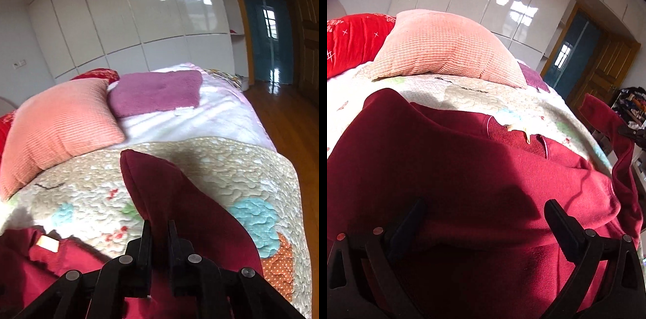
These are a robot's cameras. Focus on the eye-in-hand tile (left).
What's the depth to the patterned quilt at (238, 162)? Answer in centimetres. 26.8 cm.
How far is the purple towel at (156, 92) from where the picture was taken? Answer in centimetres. Looks like 53.2 cm.
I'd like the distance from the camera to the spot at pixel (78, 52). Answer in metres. 1.547 m.
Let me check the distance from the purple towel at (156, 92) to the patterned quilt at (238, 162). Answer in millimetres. About 369 mm.
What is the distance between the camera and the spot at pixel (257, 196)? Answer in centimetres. It's roughly 21.3 cm from the lens.
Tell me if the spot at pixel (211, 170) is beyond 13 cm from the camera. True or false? true
